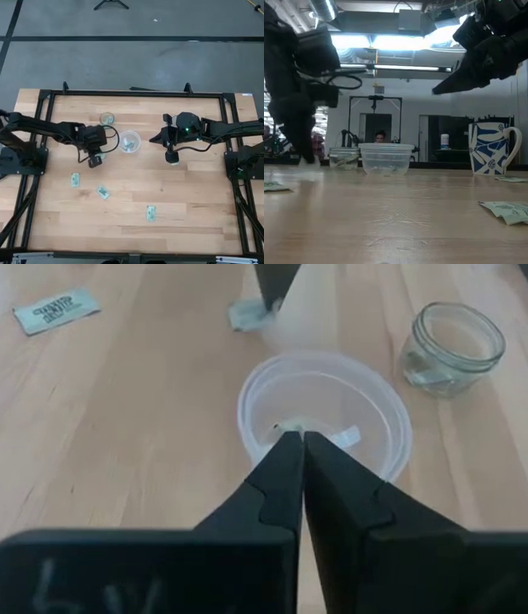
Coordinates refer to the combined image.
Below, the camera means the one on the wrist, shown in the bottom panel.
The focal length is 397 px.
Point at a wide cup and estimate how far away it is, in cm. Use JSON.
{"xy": [323, 407], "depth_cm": 29.5}
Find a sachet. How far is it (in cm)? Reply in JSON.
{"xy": [251, 315], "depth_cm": 36.4}
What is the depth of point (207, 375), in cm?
31.4
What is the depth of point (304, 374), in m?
0.276
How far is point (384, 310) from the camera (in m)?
0.396
